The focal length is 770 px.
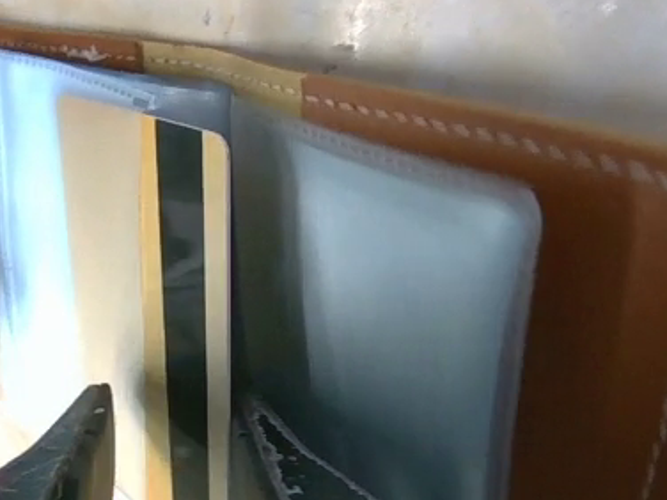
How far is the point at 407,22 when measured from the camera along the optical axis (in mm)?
112

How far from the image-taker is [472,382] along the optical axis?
103mm

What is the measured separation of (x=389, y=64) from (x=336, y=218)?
0.02 m

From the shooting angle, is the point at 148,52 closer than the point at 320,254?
No

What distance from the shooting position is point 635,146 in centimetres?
9.7

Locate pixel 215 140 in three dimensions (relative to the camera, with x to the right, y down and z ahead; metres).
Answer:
(-0.018, -0.016, 0.116)

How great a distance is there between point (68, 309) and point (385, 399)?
7.9 cm

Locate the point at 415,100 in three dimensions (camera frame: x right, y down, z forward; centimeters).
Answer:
(1.0, -2.0, 10.9)

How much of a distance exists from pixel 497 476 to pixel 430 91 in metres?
0.05

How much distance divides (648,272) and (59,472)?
74 millimetres

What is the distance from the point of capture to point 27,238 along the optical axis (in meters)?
0.16

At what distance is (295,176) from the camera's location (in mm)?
116

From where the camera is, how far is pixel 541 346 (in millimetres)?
106

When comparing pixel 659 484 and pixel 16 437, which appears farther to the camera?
pixel 16 437

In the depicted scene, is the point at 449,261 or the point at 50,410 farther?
the point at 50,410

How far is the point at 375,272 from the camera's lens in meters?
0.11

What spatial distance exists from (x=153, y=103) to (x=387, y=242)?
0.05 m

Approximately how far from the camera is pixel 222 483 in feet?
0.44

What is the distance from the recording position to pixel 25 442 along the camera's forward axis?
8.27 inches

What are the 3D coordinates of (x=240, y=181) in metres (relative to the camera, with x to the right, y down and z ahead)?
(-0.016, -0.011, 0.126)

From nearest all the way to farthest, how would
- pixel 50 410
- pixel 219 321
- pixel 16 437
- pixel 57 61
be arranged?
pixel 219 321 < pixel 57 61 < pixel 50 410 < pixel 16 437

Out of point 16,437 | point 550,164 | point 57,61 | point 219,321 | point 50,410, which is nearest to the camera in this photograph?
point 550,164
